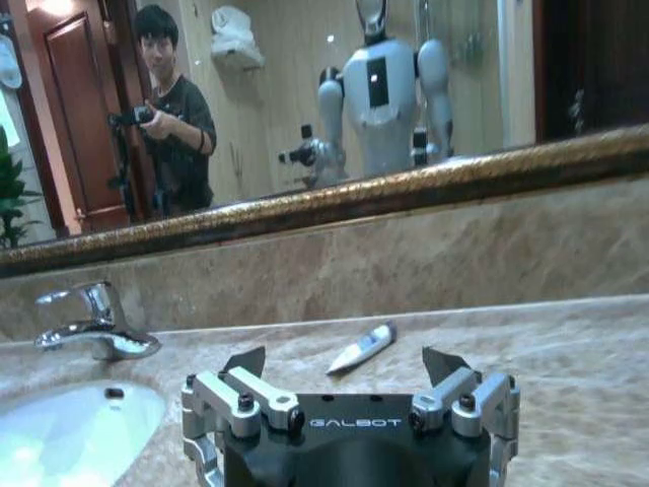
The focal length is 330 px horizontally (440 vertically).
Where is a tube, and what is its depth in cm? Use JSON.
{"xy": [360, 350], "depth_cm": 45.7}
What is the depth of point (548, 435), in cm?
30.1
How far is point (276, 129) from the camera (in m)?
3.065
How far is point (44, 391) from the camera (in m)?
0.621
